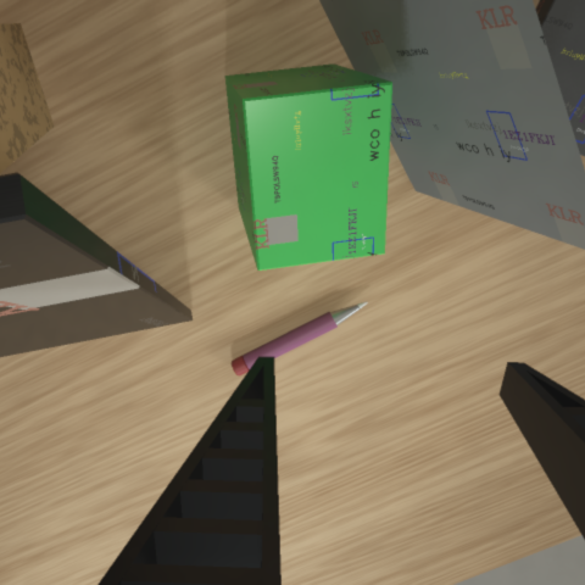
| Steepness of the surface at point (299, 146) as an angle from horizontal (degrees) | 0 |
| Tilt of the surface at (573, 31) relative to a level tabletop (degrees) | 23 |
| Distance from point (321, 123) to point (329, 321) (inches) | 5.7 |
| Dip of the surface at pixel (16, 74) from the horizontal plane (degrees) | 90 |
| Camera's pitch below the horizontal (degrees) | 59 |
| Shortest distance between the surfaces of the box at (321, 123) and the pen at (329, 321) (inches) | 2.7 |
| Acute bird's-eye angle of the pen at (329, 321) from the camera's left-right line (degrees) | 25 |
